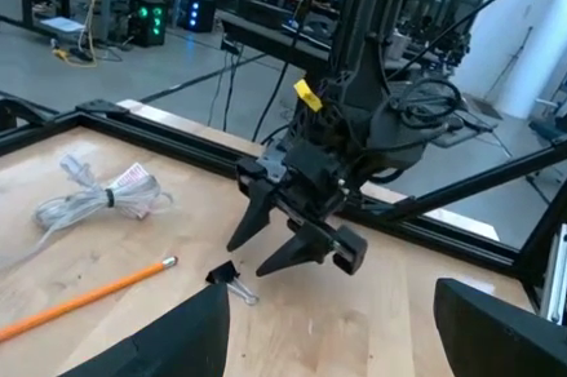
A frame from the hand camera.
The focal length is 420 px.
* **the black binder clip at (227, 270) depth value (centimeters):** 44.1
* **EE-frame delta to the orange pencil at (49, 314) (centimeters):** 20.6 left, 13.1 down, 19.4 forward
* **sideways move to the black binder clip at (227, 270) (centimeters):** 7.7 left
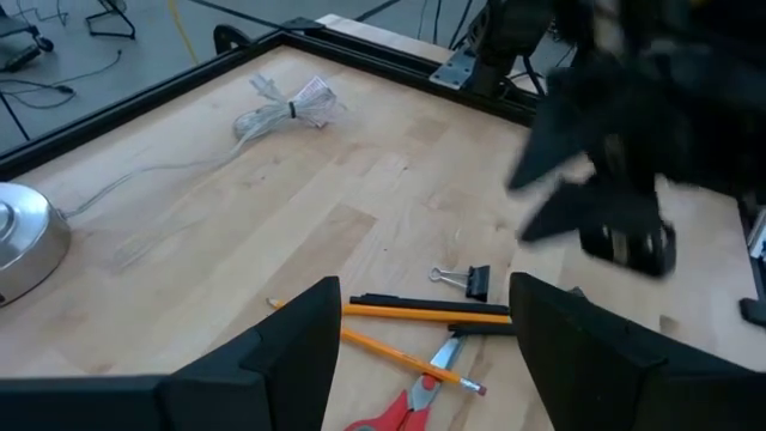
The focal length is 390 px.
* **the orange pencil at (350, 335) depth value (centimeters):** 31.1
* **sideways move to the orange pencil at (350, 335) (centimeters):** 4.0 left
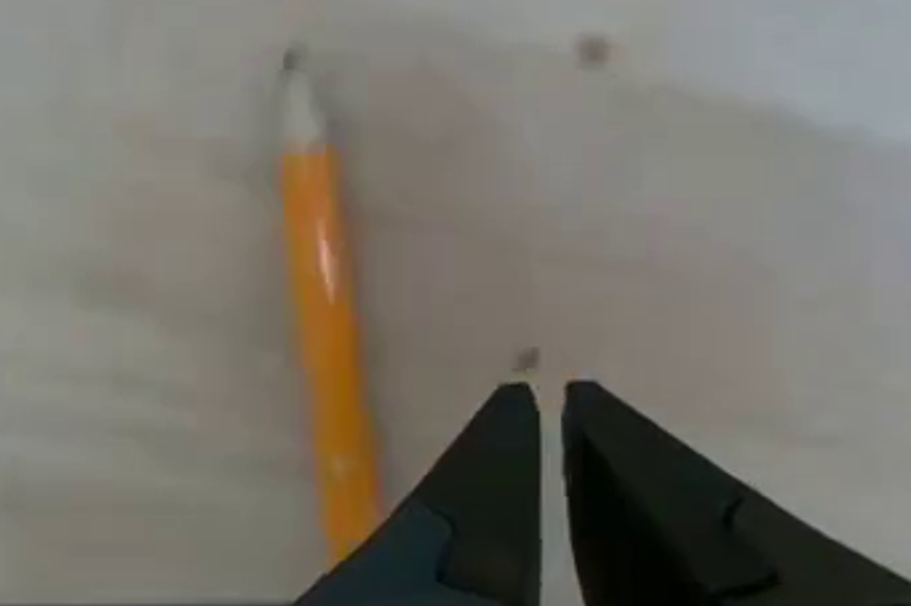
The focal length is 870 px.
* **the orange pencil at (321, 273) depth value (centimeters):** 11.6
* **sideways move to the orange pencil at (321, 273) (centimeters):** 2.9 left
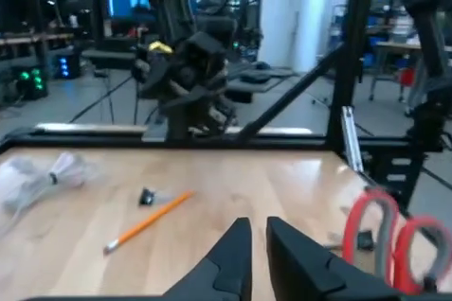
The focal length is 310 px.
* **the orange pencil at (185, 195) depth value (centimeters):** 50.2
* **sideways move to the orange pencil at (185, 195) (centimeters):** 8.0 left
